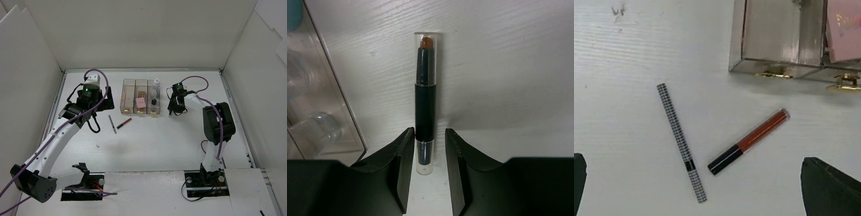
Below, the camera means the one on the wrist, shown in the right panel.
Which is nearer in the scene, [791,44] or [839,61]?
[839,61]

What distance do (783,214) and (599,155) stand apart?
0.670 feet

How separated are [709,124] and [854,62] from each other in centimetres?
16.4

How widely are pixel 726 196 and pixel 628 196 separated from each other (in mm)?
102

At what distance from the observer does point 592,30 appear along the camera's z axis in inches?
14.52

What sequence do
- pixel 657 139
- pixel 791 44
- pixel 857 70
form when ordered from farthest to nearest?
pixel 791 44 > pixel 657 139 > pixel 857 70

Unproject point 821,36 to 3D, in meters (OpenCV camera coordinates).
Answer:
(0.107, -0.074, 0.378)

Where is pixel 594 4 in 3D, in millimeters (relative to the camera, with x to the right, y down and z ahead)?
(-128, -107, 371)

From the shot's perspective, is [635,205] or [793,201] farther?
[793,201]

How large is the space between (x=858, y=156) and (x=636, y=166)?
24.5 cm

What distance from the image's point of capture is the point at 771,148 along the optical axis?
15.31 inches

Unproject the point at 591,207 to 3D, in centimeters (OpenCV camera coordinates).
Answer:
(-12.6, 10.0, 35.2)

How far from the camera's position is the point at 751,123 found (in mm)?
388

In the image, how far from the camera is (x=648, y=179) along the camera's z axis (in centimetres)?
36.4

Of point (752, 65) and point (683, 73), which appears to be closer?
point (752, 65)

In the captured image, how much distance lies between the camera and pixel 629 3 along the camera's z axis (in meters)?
0.378

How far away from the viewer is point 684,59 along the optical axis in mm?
382

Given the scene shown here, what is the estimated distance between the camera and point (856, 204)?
9.4 centimetres

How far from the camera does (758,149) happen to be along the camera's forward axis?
1.268 feet

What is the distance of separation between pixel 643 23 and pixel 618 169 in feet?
0.506

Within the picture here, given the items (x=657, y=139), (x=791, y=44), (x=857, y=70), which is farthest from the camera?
(x=791, y=44)

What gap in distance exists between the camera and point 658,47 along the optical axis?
14.90 inches
